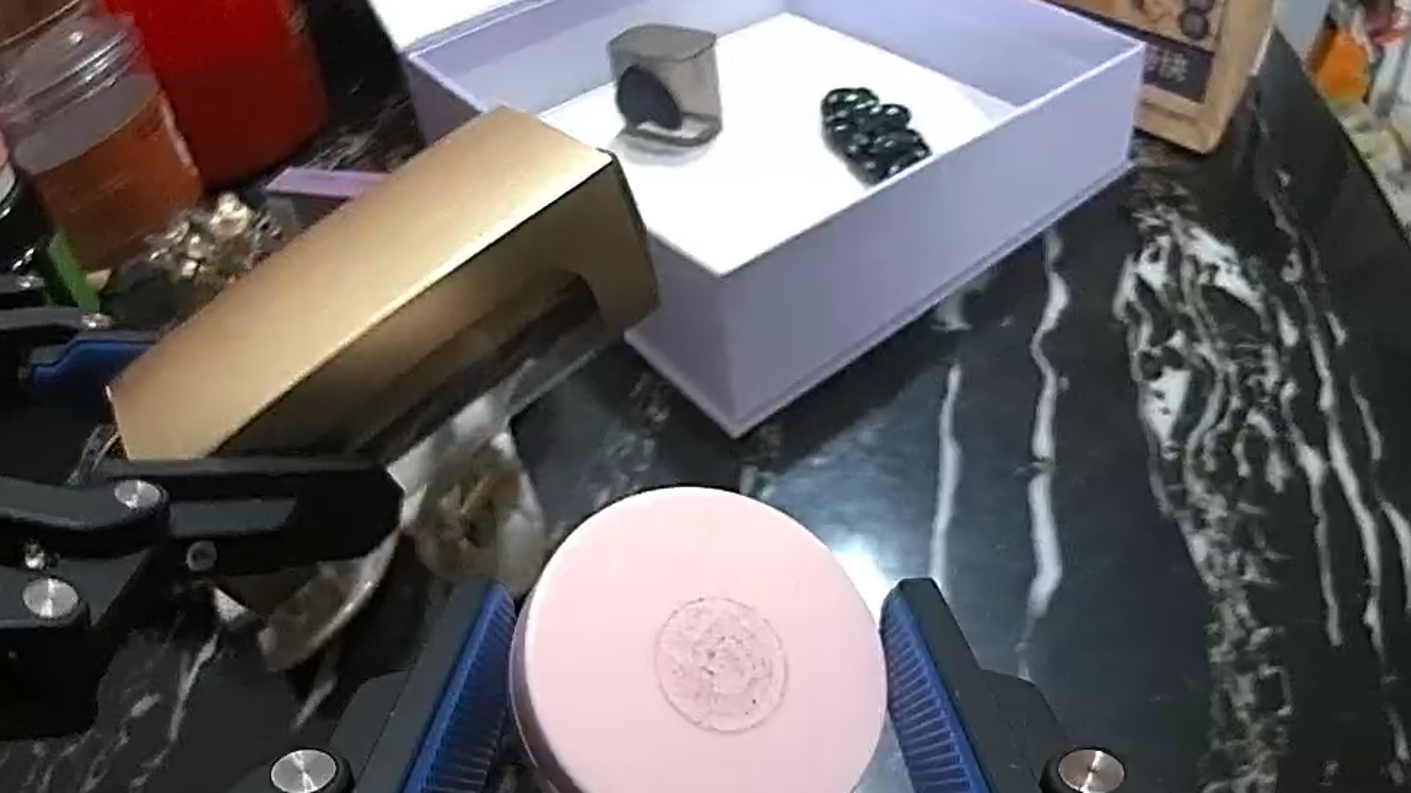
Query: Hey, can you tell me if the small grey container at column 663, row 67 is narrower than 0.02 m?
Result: Nope
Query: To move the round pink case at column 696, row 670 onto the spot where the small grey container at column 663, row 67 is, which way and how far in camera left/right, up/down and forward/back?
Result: 0.014 m left, 0.157 m up and 0.247 m forward
